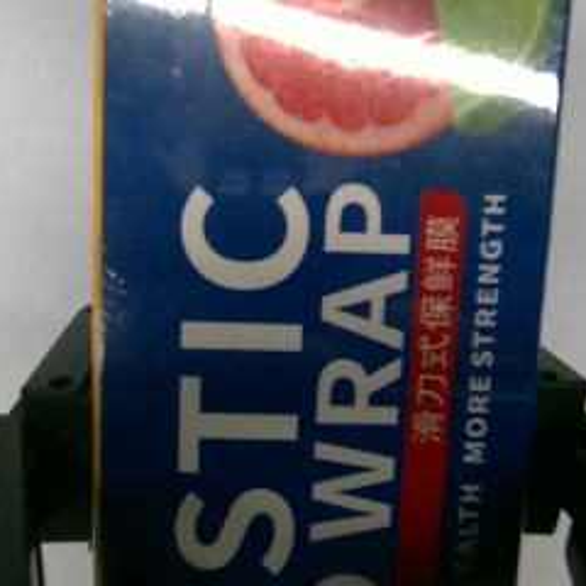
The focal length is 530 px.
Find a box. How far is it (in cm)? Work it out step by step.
Pixel: (330, 133)
Edge pixels: (96, 293), (540, 293)
Span in pixels = 540 - 96 = 444 px
Actual span ≈ 4.6 cm
Depth = focal length * actual span / span in pixels = 530 * 4.6 / 444 = 5.5 cm
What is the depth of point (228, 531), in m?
0.057
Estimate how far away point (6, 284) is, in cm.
11.4
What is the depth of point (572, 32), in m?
0.111
